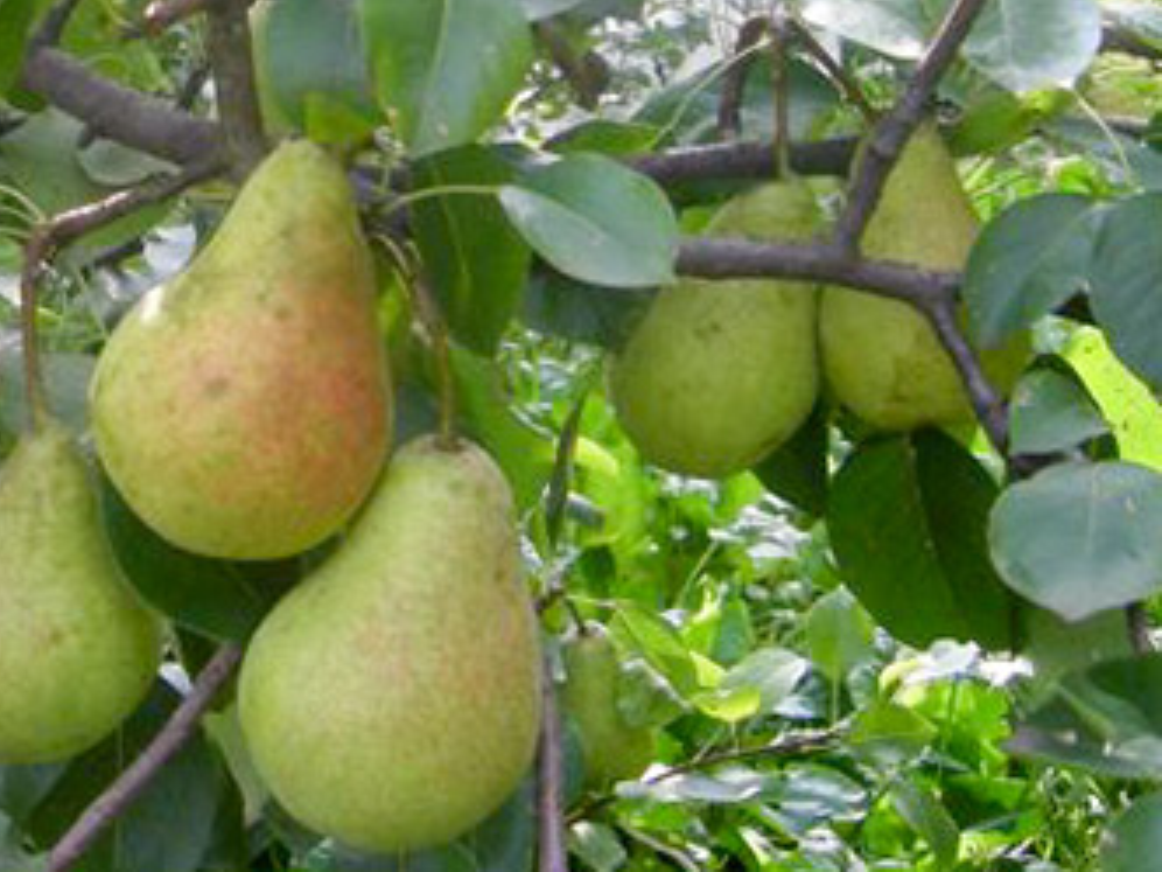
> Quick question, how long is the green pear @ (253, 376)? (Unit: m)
0.091m
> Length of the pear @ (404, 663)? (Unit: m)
0.091m
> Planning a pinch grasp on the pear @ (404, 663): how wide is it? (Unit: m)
0.063m
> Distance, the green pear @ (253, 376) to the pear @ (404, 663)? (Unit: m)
0.071m
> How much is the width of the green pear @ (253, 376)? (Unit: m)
0.063m
